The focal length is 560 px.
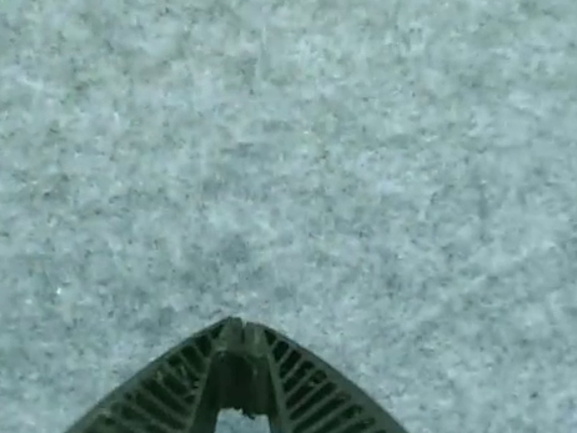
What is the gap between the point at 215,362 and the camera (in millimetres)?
110

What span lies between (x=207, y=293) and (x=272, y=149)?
40mm

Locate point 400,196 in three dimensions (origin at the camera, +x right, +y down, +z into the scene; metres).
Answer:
(0.028, -0.005, 0.143)

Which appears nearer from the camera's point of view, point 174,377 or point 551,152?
point 174,377

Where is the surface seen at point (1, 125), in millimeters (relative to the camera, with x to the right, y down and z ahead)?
(-74, -23, 145)

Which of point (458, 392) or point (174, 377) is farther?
point (458, 392)

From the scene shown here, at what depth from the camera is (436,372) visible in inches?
5.31

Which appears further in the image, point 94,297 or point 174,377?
point 94,297

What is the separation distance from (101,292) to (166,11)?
2.97 inches

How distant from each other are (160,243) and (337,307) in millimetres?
47

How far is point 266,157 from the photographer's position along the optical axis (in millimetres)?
144

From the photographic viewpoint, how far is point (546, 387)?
0.441 ft

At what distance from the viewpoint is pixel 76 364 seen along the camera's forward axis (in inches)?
5.31

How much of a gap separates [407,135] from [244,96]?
0.142ft

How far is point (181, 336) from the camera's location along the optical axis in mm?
136

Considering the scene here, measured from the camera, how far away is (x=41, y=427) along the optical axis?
132mm

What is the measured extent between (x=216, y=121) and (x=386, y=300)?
0.062 m

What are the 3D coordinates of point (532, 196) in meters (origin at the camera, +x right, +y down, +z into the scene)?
(0.061, -0.005, 0.143)

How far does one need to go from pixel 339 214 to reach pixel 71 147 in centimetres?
7.0

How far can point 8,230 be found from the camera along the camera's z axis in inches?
5.54

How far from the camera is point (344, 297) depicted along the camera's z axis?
5.43 inches
